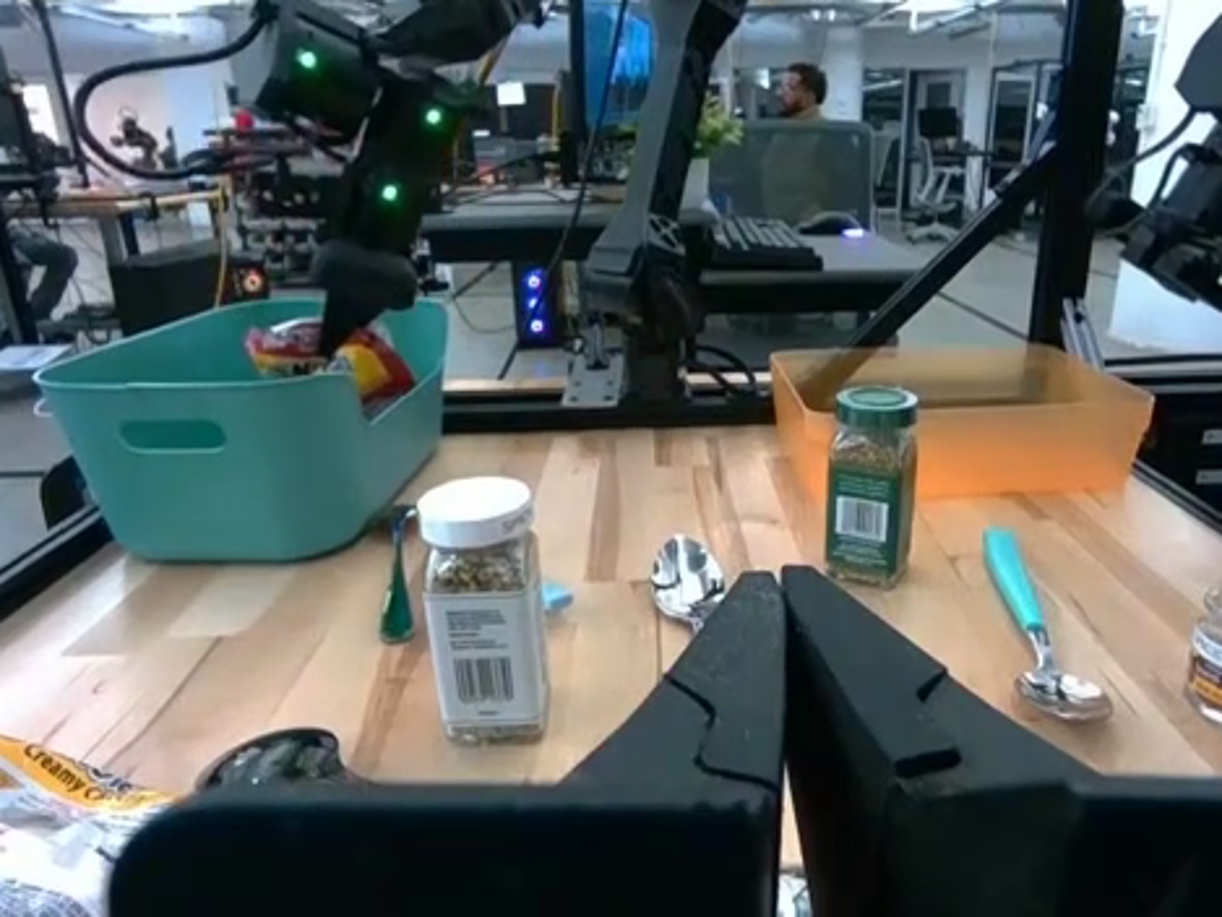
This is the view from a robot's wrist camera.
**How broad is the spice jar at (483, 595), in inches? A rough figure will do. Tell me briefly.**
That'd be about 2 inches.

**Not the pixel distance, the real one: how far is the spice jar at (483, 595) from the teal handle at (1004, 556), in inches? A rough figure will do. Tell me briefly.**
Roughly 12 inches.

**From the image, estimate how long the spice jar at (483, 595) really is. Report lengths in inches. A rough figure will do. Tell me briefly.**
I make the spice jar at (483, 595) about 4 inches.

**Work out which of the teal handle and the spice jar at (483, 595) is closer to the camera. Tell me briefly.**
The spice jar is nearer.

